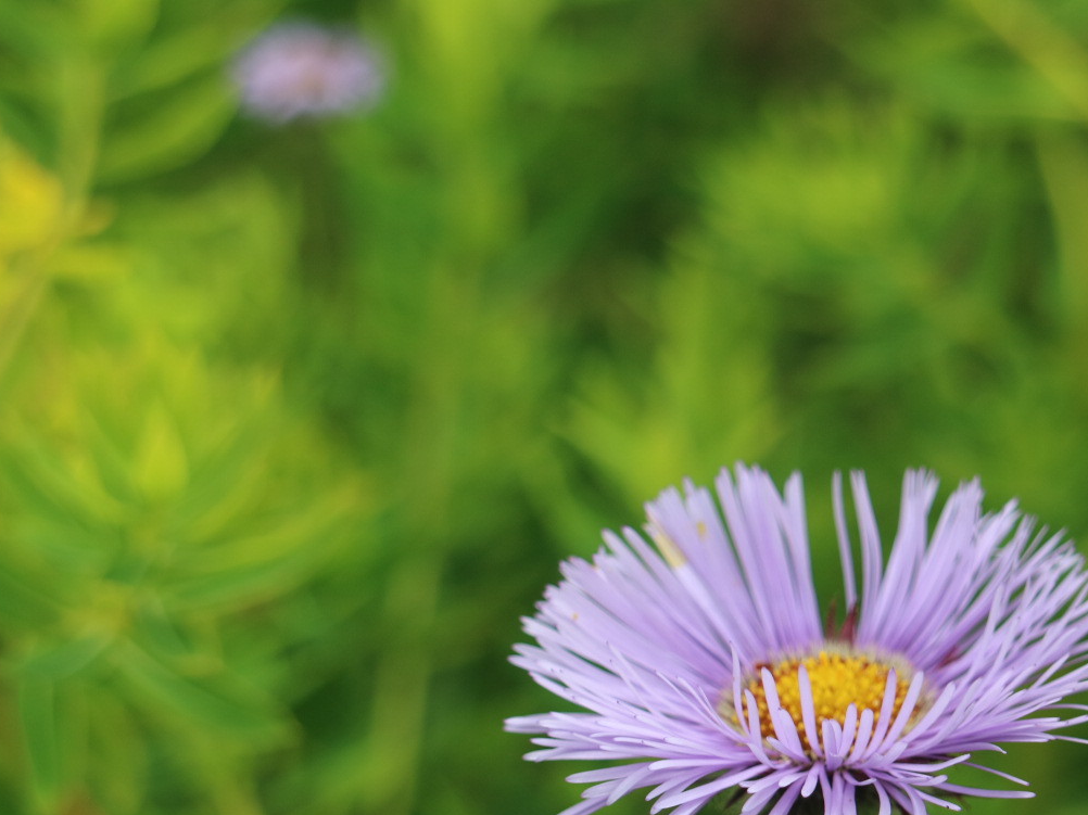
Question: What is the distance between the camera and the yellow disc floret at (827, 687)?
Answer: about 5.6 in

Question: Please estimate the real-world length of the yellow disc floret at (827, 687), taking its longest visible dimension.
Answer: about 0.5 in

